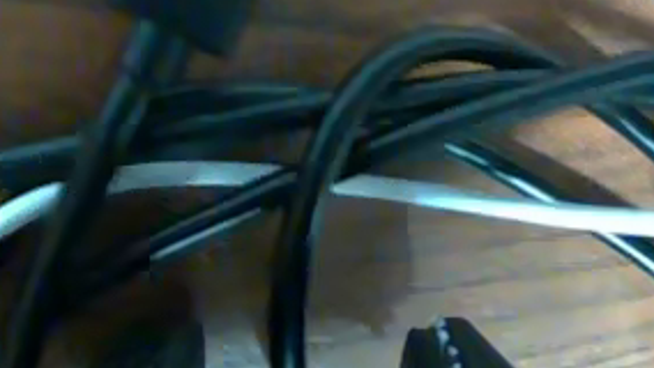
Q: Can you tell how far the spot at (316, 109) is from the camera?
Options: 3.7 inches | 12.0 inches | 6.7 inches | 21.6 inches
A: 3.7 inches
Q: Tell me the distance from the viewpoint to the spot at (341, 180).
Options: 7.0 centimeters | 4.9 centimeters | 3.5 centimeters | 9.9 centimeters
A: 9.9 centimeters
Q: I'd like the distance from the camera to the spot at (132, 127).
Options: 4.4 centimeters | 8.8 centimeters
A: 8.8 centimeters
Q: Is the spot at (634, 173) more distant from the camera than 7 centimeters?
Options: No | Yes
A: Yes
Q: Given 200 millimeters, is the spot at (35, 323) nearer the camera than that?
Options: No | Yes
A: Yes
